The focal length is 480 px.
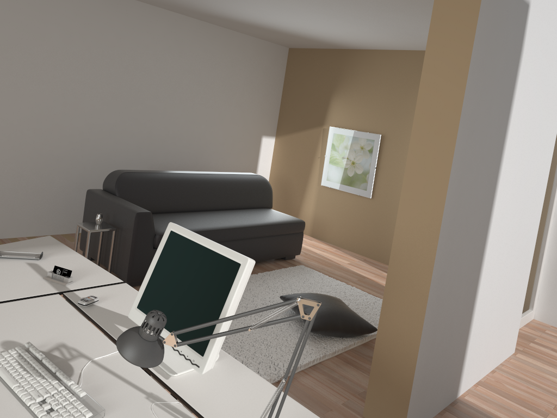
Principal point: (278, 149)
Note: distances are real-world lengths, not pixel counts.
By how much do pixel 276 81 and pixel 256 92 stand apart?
0.42m

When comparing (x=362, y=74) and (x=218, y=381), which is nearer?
(x=218, y=381)

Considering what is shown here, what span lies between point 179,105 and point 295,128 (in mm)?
1832

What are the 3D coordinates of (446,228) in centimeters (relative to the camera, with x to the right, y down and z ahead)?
(88, 41, 250)

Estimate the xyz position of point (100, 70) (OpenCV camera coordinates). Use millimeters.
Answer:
(-1911, -852, 5150)

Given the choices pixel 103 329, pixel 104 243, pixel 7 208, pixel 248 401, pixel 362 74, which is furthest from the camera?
pixel 362 74

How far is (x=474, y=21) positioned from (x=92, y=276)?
89.0 inches

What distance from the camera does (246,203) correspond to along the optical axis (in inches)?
218

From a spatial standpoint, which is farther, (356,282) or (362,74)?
(362,74)

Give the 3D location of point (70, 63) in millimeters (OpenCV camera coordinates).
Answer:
(-2131, -886, 4915)

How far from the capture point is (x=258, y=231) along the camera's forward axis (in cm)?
491

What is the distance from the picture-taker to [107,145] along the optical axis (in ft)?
17.5

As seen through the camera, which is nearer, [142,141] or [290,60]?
[142,141]

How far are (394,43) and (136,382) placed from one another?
4800mm

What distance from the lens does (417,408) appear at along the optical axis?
2.60 metres

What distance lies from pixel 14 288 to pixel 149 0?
3880 millimetres

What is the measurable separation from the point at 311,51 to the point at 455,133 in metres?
4.65

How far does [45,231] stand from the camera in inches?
197

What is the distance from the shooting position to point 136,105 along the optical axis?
552 cm

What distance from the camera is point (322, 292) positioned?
447cm

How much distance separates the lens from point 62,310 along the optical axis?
1931 millimetres

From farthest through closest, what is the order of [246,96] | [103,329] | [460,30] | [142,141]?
1. [246,96]
2. [142,141]
3. [460,30]
4. [103,329]

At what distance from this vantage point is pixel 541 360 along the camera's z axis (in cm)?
381
